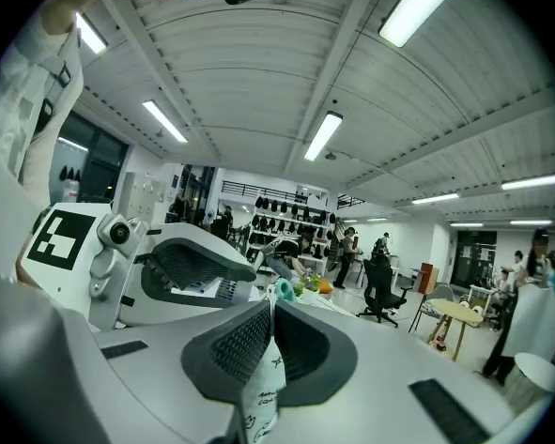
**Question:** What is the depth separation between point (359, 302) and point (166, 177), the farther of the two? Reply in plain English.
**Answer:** I'd say 1.43 m.

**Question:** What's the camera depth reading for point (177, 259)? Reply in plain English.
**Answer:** Its depth is about 0.12 m.

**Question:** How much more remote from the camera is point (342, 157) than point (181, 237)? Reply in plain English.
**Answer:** Estimated 2.61 m.

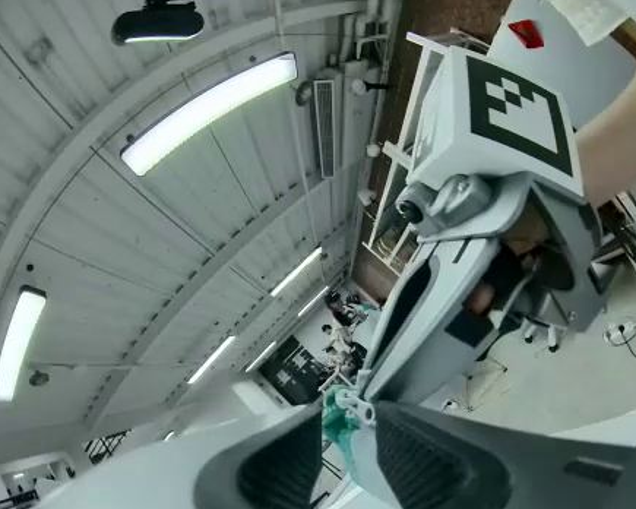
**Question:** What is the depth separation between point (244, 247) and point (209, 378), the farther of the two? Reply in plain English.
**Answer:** I'd say 1.39 m.

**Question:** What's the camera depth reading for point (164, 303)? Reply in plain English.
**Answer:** Its depth is about 2.41 m.

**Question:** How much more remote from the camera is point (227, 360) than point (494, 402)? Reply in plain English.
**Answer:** Estimated 3.17 m.

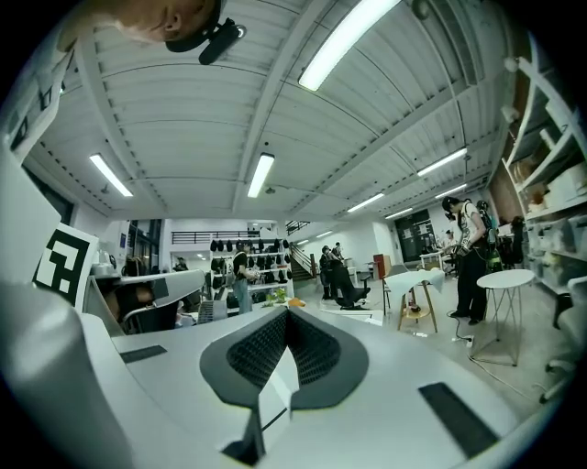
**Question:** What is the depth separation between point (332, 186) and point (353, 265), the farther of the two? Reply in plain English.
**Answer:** I'd say 1.91 m.

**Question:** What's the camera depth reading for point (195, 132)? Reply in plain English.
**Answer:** Its depth is about 1.39 m.

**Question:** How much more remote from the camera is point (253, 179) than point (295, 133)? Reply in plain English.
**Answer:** Estimated 0.40 m.

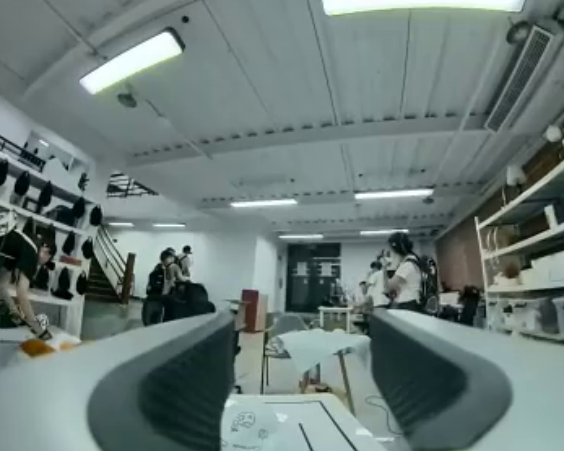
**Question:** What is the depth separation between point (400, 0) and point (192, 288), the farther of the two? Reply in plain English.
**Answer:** I'd say 1.04 m.

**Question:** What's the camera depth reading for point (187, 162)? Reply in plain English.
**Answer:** Its depth is about 3.71 m.

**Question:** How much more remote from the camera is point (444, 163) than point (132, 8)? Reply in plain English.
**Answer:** Estimated 1.74 m.

